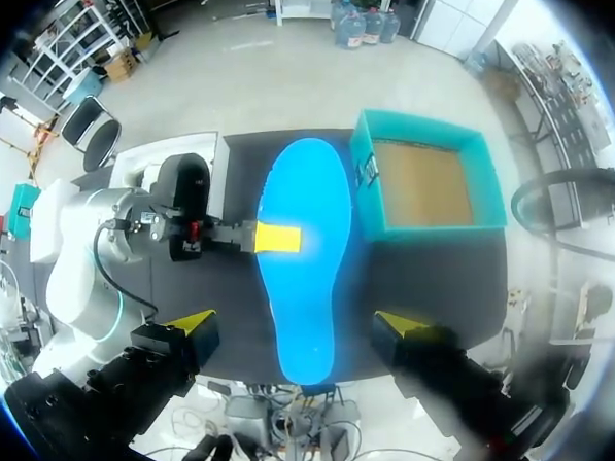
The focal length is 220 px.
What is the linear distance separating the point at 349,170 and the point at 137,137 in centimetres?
195.7

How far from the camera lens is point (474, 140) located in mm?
481

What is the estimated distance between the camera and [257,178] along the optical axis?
21.86 inches

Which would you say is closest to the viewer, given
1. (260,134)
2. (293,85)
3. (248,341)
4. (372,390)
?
(248,341)

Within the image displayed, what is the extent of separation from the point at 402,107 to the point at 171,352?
1.995m

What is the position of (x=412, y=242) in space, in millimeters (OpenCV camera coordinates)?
(285, 31, 542)

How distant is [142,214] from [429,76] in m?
2.599

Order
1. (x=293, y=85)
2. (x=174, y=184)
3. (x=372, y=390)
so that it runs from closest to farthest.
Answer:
(x=174, y=184) < (x=372, y=390) < (x=293, y=85)

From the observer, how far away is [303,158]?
0.201 meters

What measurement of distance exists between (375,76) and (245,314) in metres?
2.069

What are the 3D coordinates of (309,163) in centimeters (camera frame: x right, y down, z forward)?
(0.2, -6.4, 20.0)

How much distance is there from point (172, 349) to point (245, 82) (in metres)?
1.984

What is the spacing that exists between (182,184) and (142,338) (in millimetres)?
163

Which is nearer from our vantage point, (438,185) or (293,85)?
(438,185)

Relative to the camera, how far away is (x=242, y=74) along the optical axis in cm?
150.2

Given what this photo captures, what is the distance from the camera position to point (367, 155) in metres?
0.434

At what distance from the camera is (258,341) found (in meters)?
0.492

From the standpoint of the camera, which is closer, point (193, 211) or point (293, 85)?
point (193, 211)

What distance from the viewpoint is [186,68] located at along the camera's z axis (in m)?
1.523

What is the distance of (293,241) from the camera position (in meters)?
0.190

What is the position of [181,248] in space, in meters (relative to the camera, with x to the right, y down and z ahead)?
(-0.118, 0.017, 0.181)

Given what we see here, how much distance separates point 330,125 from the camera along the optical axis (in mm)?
1436

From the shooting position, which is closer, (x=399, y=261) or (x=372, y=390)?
(x=399, y=261)
